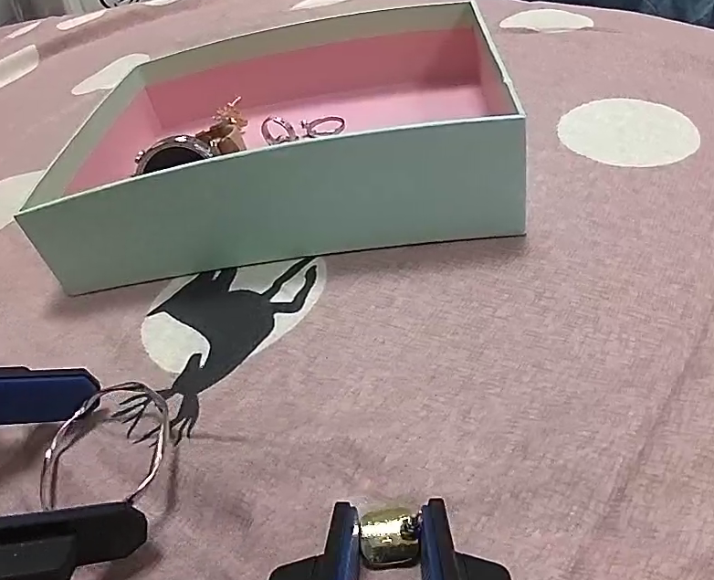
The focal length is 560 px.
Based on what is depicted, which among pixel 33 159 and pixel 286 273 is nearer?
pixel 286 273

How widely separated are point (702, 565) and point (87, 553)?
0.146 meters

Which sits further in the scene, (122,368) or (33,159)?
(33,159)

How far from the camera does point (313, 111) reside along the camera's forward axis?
303mm

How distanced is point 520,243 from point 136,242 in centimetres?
14.5

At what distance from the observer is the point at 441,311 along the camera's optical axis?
176mm

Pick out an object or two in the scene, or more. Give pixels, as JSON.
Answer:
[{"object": "gold ring", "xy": [388, 535]}]

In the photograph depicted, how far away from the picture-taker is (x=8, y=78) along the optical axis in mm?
499

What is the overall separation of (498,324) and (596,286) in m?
0.037

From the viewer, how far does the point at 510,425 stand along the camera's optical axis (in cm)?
13.8

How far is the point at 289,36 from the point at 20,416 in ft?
0.777

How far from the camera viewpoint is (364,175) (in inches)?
7.29

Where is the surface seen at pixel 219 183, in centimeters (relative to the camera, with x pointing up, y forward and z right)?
(3.8, 18.8, -4.7)

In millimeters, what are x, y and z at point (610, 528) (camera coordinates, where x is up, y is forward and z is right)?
(-53, 110, 58)

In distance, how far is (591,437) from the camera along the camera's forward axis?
0.129 metres

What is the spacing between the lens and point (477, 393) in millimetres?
148

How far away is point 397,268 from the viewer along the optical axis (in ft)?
0.645

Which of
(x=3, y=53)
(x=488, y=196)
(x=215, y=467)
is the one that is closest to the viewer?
(x=215, y=467)
